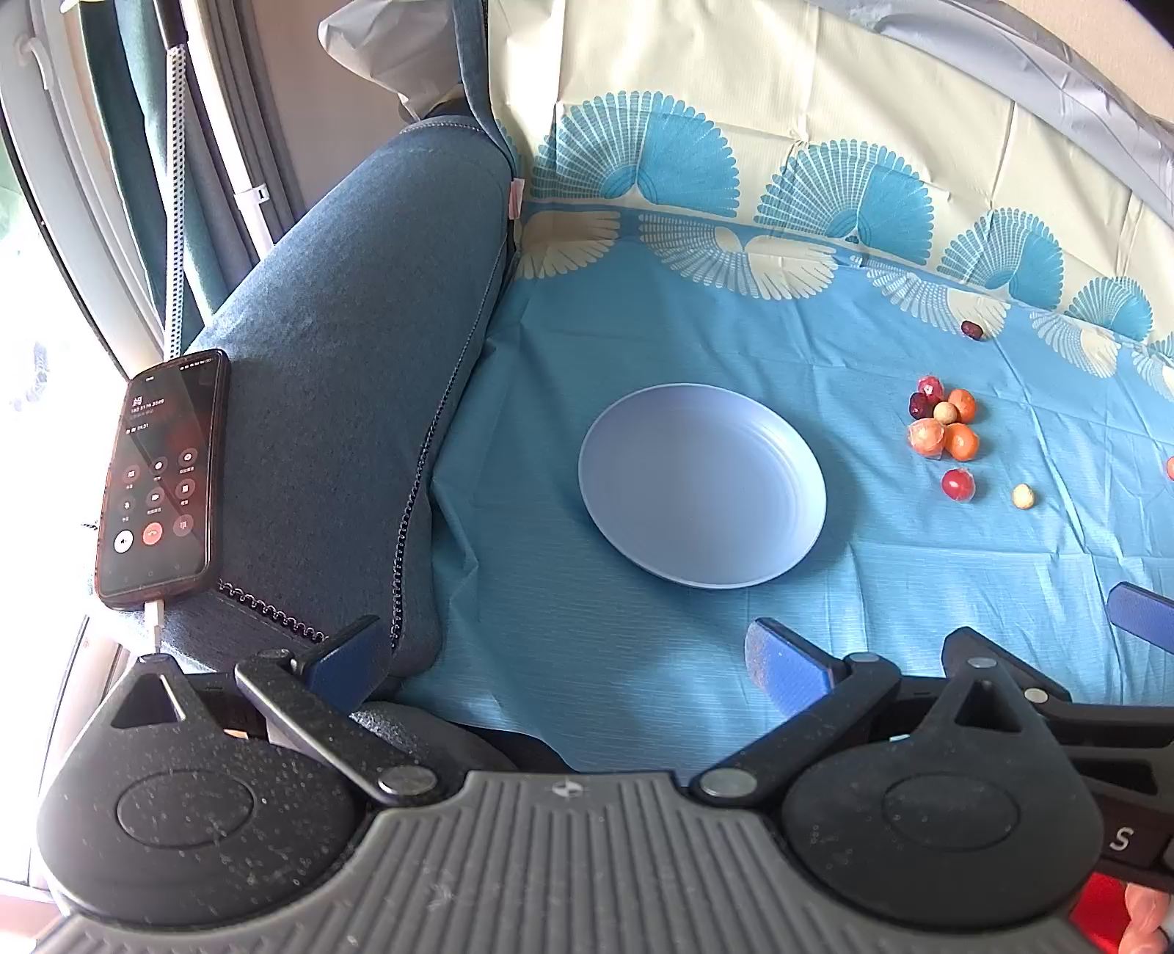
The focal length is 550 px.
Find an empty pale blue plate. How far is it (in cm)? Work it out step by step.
Location: (703, 485)
Edges: (581, 446), (823, 526)
Apparent size = √((823 - 581)² + (526 - 446)²) = 255 px
Real size ≈ 20.2 cm
Depth = focal length · real size / apparent size = 550 · 20.2 / 255 = 43.6 cm
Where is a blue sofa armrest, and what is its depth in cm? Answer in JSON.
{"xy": [353, 382], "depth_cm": 33.1}
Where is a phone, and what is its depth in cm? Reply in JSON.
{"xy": [163, 478], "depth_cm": 23.2}
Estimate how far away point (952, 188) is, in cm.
53.9
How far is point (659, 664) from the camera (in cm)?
35.2
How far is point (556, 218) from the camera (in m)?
0.662
